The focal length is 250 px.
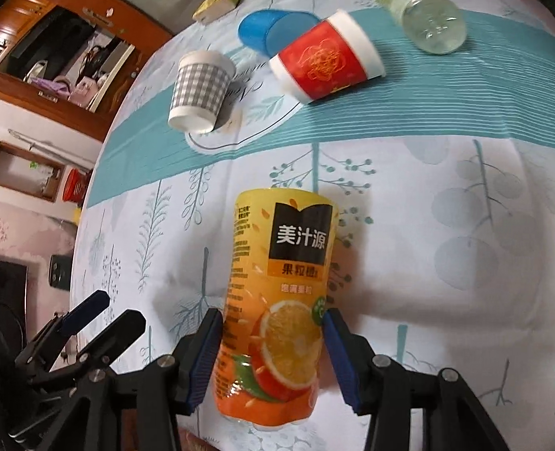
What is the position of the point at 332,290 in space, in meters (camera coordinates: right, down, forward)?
(0.035, 0.041, 0.150)

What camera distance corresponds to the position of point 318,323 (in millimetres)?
115

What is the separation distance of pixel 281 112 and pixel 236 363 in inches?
8.21

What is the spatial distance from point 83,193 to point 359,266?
152.0cm

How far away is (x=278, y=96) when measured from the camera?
0.224 metres

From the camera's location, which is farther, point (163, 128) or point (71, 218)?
point (71, 218)

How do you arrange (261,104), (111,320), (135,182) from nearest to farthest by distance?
(261,104) < (111,320) < (135,182)

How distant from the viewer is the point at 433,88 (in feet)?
0.483

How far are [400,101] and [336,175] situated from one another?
87 millimetres

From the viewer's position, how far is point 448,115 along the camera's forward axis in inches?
5.42

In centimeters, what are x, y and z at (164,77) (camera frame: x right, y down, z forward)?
(-24.6, -33.9, 42.9)

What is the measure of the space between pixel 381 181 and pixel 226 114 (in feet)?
0.620

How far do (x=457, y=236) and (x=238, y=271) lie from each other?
131mm

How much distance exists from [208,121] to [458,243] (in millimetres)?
248

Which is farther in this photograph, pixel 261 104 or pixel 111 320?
pixel 111 320

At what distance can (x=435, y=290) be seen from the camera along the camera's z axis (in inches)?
4.66

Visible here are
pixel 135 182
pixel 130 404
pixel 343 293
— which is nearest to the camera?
pixel 130 404

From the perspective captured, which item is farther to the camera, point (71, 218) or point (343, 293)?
point (71, 218)

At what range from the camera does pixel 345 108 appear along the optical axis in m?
0.182

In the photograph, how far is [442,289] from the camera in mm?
116

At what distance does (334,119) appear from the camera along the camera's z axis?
184mm

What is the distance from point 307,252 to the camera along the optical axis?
0.116m

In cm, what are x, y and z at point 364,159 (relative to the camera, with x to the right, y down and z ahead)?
(6.2, -4.9, 16.4)
